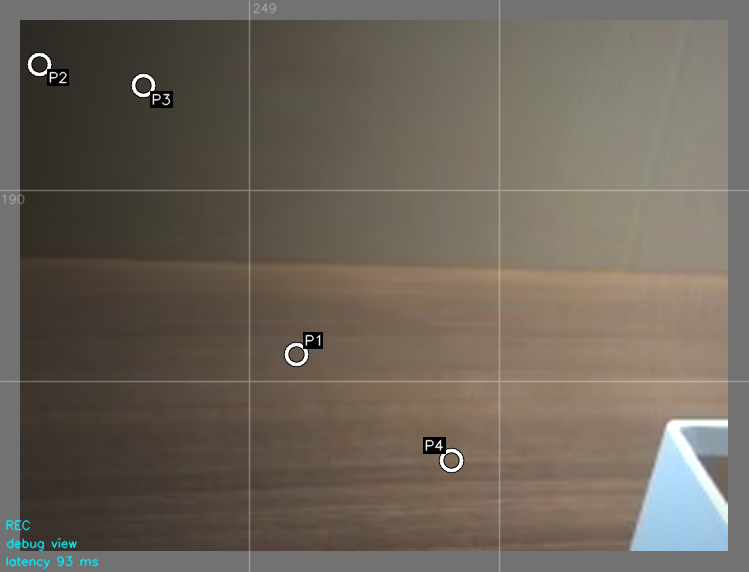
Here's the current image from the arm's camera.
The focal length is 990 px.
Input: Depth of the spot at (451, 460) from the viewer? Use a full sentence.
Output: From where the picture was taken, the spot at (451, 460) is about 440mm away.
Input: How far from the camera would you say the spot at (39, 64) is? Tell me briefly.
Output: The spot at (39, 64) appears at a camera distance of 546mm.
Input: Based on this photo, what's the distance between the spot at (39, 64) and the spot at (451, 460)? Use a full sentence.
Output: The spot at (39, 64) and the spot at (451, 460) sit about 313mm from each other.
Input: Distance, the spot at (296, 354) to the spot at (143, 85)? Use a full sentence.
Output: As the crow flies, the spot at (296, 354) to the spot at (143, 85) is 176mm.
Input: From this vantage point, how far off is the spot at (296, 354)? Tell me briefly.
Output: The depth of the spot at (296, 354) is 518mm.
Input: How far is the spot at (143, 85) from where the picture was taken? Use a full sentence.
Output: Judging by eye, the spot at (143, 85) is 559mm from the camera.
